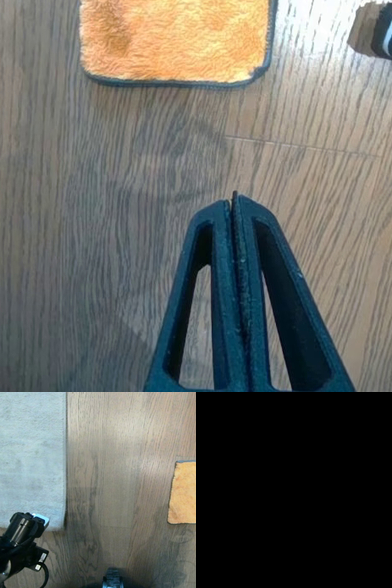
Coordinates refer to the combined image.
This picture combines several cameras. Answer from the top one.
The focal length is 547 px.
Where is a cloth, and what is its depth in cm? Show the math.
Pixel: (175, 2)
Opposite edges: (80, 9), (275, 9)
Size in pixels = 275 - 80 = 195 px
Real size ~ 14.0 cm
Distance from the camera = focal length * real size / size in pixels = 547 * 14.0 / 195 = 39.3 cm
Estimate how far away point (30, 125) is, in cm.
43.3
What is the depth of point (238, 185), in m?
0.443
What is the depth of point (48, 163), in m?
0.444
